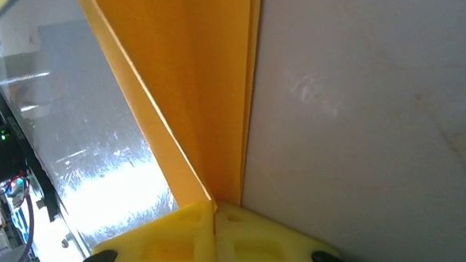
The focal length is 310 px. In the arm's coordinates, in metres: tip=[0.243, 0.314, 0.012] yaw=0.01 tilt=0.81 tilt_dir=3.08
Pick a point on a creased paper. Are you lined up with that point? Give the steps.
Creased paper: pixel (188, 33)
Where the gripper would land if lowered vertically: (220, 212)
Gap right in the image ≈ -0.006 m
Gap up in the image ≈ 0.054 m
Image right, in the arm's axes = (cos(yaw), sin(yaw)) = (cos(0.01), sin(0.01)) = (1.000, 0.010)
Image up, in the arm's axes = (-sin(yaw), cos(yaw)) = (-0.010, 1.000)
Move = gap right × image right + gap up × image up = -0.006 × (1.000, 0.010) + 0.054 × (-0.010, 1.000) = (-0.007, 0.054) m
Goal = tip + move = (0.243, 0.314) + (-0.007, 0.054) = (0.236, 0.368) m
Length of the move = √((-0.007)² + 0.054²) = 0.054 m
Lined up (within 0.02 m)? 0.054 ≥ 0.02, so no
